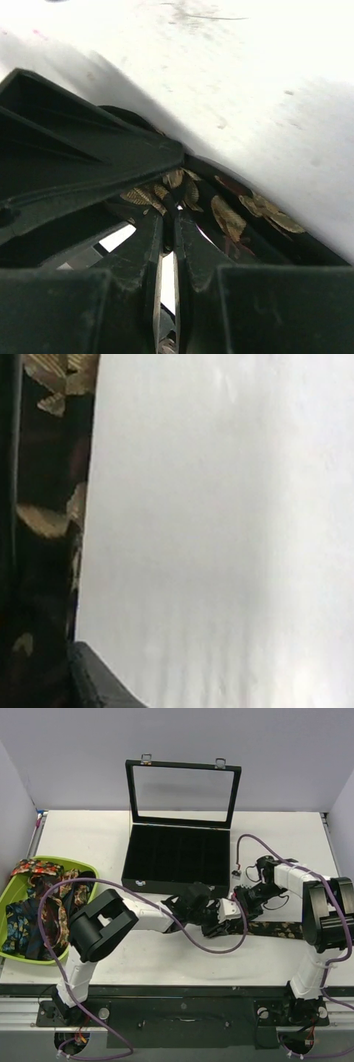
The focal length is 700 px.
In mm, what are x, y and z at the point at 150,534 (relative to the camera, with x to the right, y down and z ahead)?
(-7, 1, 160)

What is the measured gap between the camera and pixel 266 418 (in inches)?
6.75

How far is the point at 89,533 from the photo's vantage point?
0.515ft

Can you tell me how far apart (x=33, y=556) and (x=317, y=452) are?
7.9cm

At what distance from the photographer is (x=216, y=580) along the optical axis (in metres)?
0.161

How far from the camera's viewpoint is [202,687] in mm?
156

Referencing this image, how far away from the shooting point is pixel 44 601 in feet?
0.401

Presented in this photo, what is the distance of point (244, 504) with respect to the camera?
16.6 centimetres

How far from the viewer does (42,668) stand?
0.122 meters

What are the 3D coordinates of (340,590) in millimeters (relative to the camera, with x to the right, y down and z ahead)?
(35, 13, 167)

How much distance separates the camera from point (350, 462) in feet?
0.570

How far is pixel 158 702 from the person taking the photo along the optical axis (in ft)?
0.502

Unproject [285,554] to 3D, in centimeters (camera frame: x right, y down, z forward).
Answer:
(2.3, 0.5, 16.6)
